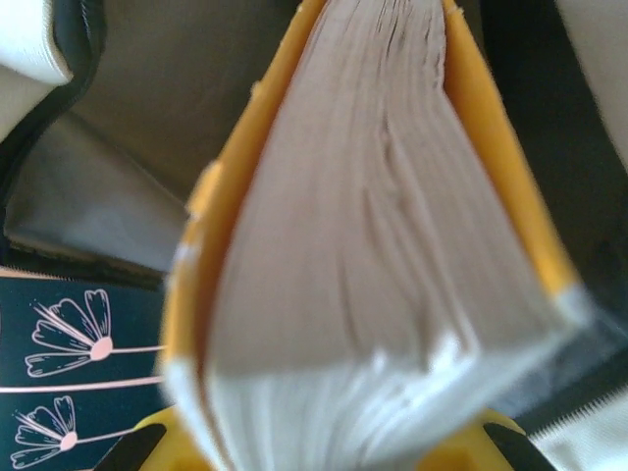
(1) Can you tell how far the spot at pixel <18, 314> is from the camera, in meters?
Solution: About 0.620 meters
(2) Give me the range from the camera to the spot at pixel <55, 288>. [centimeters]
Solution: About 64.9 centimeters
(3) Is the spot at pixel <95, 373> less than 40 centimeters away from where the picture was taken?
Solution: No
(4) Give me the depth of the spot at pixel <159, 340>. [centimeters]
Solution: About 69.9 centimeters
